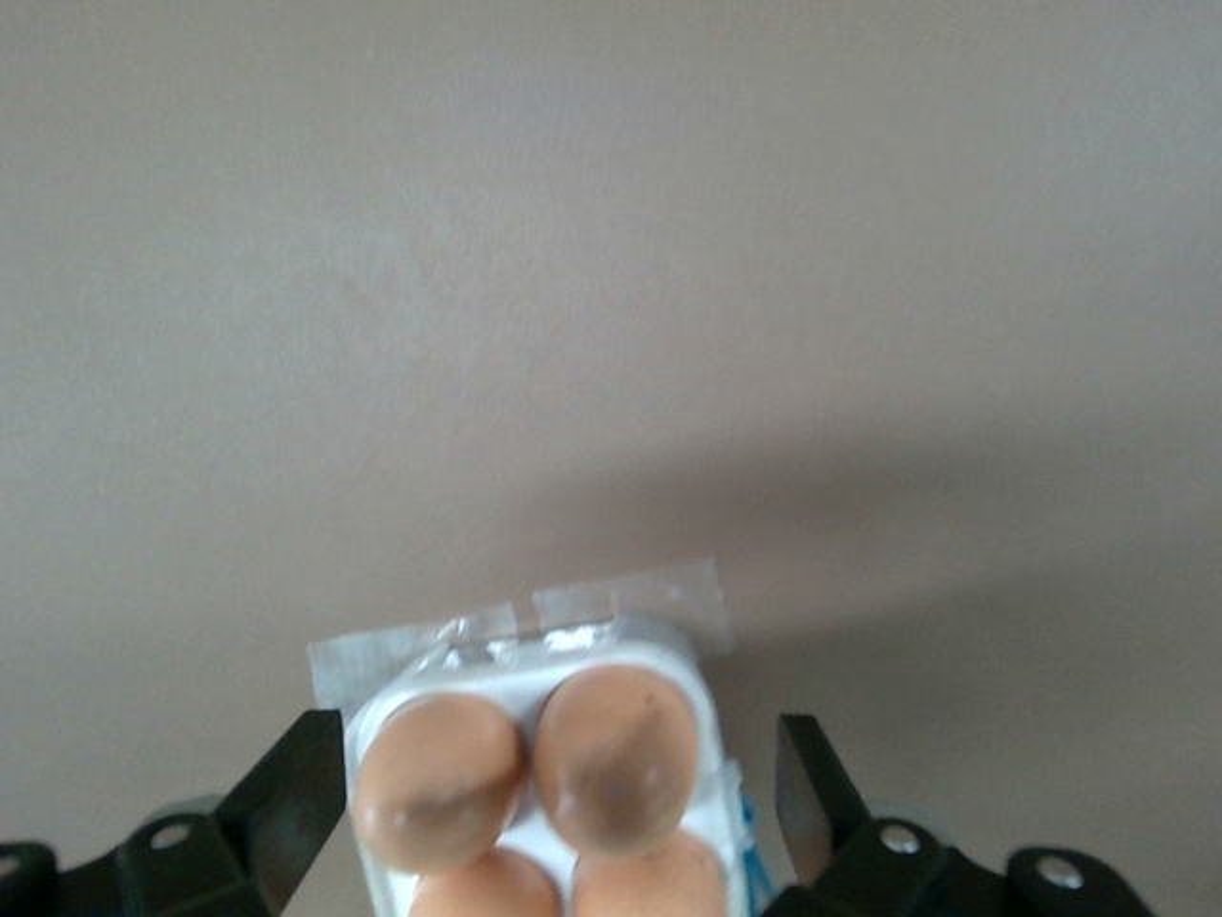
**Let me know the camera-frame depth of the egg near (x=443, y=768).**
0.177 metres

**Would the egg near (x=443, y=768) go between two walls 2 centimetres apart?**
nope

